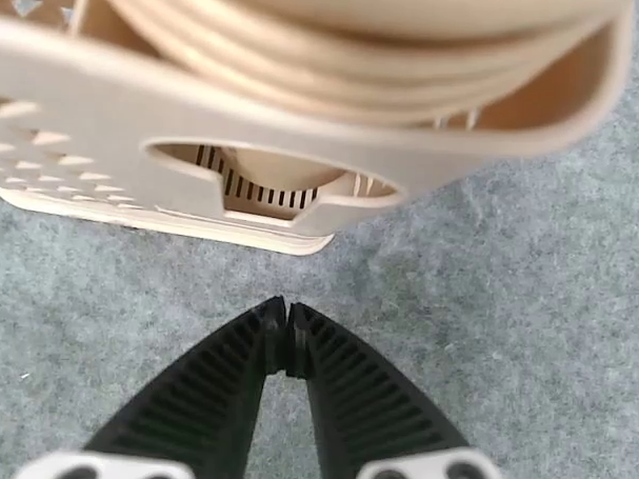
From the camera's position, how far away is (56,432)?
0.601 ft

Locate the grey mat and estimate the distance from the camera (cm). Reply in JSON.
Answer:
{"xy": [524, 301], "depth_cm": 22.6}

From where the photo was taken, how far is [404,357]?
0.212 meters

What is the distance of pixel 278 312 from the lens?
124 millimetres

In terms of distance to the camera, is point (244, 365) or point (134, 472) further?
point (244, 365)

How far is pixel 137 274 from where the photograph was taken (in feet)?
0.641

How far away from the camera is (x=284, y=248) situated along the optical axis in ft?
0.680

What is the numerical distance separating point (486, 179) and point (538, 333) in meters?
0.075

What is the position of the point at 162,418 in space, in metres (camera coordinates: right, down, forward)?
(-0.028, 0.032, 0.085)

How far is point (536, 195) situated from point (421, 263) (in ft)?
0.222

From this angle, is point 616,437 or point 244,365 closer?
point 244,365

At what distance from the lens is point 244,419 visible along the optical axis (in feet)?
0.315

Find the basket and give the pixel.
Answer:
[83,90]

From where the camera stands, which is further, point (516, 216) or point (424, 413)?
point (516, 216)

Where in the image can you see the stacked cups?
(398, 58)

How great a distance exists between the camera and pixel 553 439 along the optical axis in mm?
220

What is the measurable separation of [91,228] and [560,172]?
217mm

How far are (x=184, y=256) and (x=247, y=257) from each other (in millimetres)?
26

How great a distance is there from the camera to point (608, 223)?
0.238 metres

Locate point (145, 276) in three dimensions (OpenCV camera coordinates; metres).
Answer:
(-0.072, 0.015, 0.196)
